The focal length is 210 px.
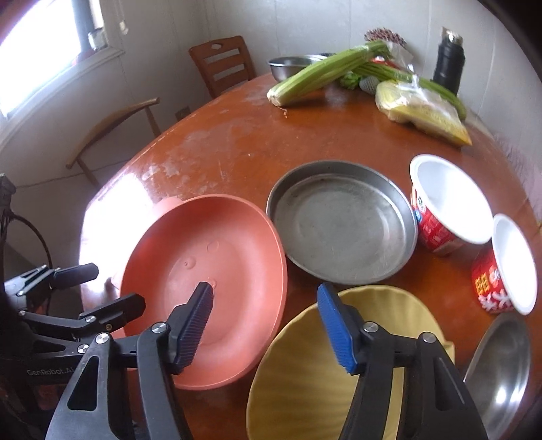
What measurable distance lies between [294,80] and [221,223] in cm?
30.7

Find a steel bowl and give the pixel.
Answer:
(501, 366)

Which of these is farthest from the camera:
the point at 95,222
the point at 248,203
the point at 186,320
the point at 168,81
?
the point at 168,81

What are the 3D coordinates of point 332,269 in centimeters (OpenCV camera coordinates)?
(5.2, 3.1, 16.1)

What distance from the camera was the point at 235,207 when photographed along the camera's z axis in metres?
0.175

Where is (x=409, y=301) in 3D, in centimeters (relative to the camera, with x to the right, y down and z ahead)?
(10.0, 4.9, 11.6)

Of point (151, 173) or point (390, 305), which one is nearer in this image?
point (390, 305)

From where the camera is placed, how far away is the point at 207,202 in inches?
7.10

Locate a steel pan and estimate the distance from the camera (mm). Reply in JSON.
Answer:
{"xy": [342, 220], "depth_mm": 188}

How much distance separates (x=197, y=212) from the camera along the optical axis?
0.599 ft

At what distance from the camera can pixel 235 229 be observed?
0.179 m

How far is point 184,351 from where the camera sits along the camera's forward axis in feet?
0.217

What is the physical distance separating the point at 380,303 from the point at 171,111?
127.4 cm

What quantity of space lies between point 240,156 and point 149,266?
0.176m

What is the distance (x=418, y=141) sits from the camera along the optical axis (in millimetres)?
269

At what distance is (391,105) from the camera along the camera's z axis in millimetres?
274

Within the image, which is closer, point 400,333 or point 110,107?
point 400,333

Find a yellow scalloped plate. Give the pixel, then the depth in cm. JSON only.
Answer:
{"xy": [308, 372], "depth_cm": 11.4}

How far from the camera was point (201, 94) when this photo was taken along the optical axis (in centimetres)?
107.1

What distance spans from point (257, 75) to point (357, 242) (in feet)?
4.320
